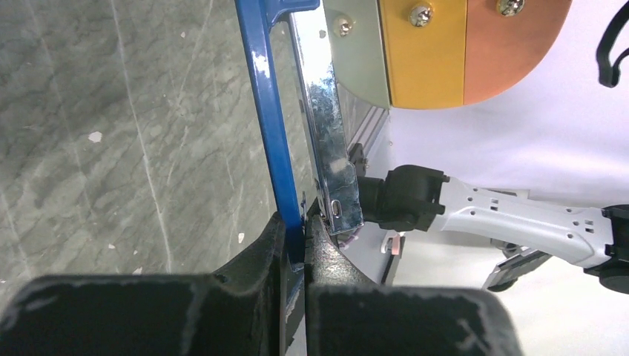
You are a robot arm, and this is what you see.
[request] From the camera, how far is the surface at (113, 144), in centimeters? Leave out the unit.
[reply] 19.6
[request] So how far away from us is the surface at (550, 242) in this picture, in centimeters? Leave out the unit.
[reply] 37.9
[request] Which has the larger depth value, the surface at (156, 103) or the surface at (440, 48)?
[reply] surface at (440, 48)
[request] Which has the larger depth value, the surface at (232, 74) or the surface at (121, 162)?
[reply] surface at (232, 74)
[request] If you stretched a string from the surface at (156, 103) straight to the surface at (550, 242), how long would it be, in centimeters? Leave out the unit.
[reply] 44.1
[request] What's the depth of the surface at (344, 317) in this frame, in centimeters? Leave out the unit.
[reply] 3.2
